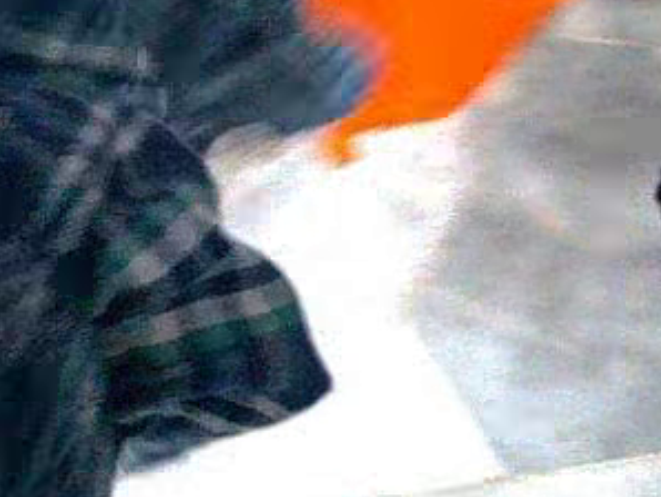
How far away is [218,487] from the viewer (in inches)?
32.65

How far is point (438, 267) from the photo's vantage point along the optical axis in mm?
901

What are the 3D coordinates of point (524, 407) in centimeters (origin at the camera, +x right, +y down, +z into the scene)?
(17.3, 13.9, 82.5)

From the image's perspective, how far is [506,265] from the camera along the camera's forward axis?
89.1 cm

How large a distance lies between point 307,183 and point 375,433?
0.918ft

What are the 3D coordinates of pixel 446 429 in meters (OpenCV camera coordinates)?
(0.103, 0.158, 0.826)

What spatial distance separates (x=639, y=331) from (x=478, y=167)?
0.765 feet

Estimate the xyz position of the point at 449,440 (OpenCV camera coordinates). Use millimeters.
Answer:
(105, 167, 821)

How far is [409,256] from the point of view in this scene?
2.986ft

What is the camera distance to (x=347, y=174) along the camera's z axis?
0.97 m

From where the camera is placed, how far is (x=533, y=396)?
0.83 m

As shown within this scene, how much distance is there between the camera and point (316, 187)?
0.96 m

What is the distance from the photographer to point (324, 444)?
2.737ft

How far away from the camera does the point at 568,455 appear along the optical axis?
2.624 feet

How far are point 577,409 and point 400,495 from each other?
174 millimetres
